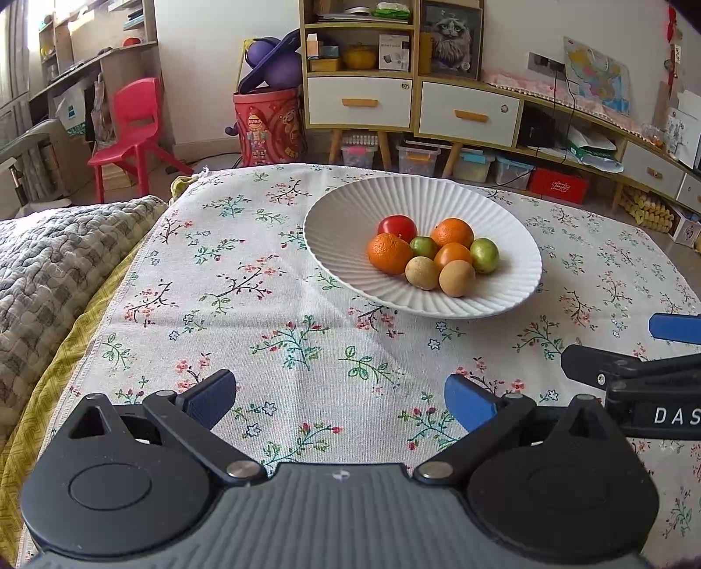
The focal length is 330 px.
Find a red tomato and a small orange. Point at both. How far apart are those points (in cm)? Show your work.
Red tomato: at (400, 226), depth ≈ 28.2 cm
Small orange: at (390, 254), depth ≈ 24.8 cm
Gap across the image ≈ 3.4 cm
Depth gap = 28.2 - 24.8 = 3.4 cm
Straight-line distance = √(gap across the image² + depth gap²) = √(3.4² + 3.4²) = 4.8 cm
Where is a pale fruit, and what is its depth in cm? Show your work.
Position in the image: (422, 271)
Opposite edges: (421, 256), (421, 288)
Apparent size = 288 - 256 = 32 px
Real size ≈ 2.4 cm
Depth = focal length · real size / apparent size = 330 · 2.4 / 32 = 24.8 cm
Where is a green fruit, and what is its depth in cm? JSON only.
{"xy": [485, 254], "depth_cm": 24.9}
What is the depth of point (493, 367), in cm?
21.8
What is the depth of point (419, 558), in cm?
3.8
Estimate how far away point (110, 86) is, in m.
0.92
